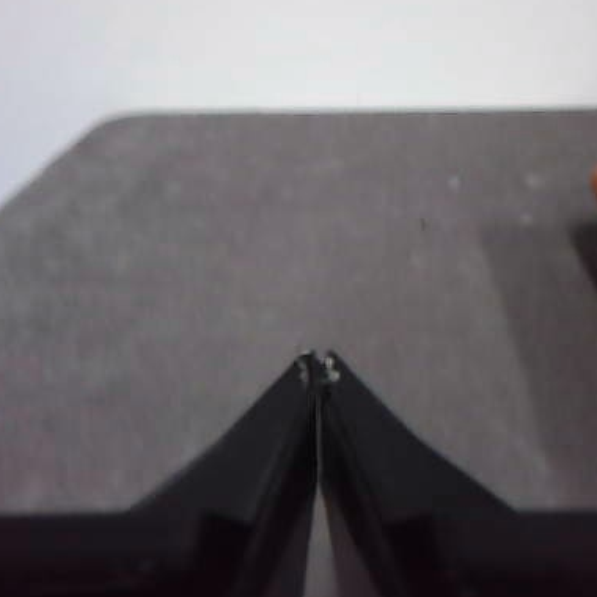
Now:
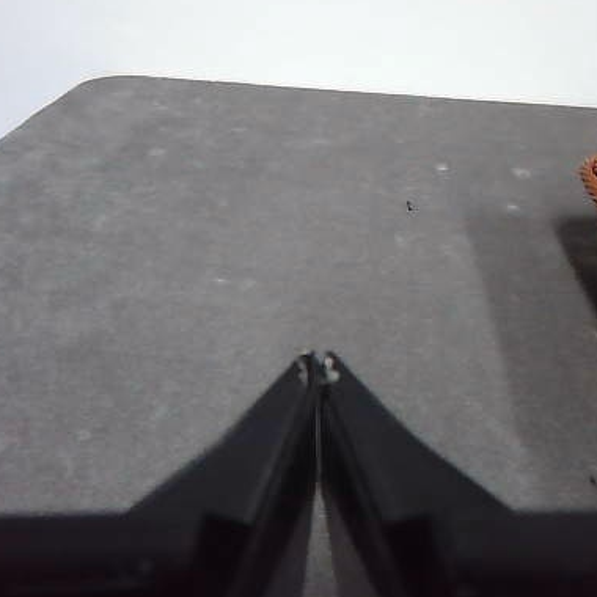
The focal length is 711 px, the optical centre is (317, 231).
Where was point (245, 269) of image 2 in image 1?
[265, 301]
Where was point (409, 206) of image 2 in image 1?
[423, 225]
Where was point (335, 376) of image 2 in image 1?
on the gripper
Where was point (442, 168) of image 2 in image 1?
[454, 183]
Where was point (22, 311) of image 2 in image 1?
[52, 359]
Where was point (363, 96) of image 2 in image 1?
[372, 115]
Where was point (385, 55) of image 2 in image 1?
[391, 73]
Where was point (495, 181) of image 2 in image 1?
[508, 192]
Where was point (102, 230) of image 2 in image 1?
[124, 271]
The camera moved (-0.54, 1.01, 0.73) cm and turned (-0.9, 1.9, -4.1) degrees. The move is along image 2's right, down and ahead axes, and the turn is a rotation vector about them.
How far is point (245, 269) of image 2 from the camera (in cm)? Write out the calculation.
In image 1: (265, 301)
Lens distortion: small
Corrected for the turn = (265, 301) rotated by (0.9, -1.9, 4.1) degrees = (237, 285)
Parallax in y = 285 - 269 = 16 px
Pixels from centre = 285 - 231 = 54 px
Depth = (focal length * move down - pixels from centre * move ahead) / parallax = (711 * 1.01 - 54 * 0.73) / 16 = (718.11 - 39.42) / 16 = 678.69 / 16 = 42.4 cm
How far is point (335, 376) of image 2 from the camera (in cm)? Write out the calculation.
In image 1: it moves with the camera, so can't triangulate
Depth by eye: about 11.9 cm
